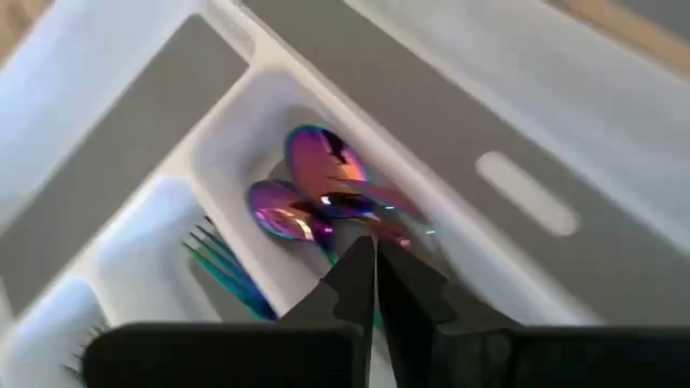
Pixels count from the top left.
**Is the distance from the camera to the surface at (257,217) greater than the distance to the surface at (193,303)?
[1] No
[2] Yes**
[1]

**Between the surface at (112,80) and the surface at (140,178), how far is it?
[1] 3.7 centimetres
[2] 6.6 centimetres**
[2]

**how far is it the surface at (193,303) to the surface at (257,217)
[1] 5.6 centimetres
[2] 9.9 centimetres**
[1]

